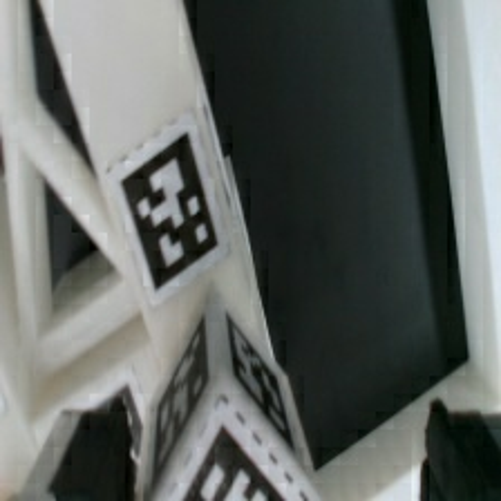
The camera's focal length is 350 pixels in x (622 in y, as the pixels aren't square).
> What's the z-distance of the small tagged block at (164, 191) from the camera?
10.2 cm
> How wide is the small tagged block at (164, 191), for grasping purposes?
2.6 cm
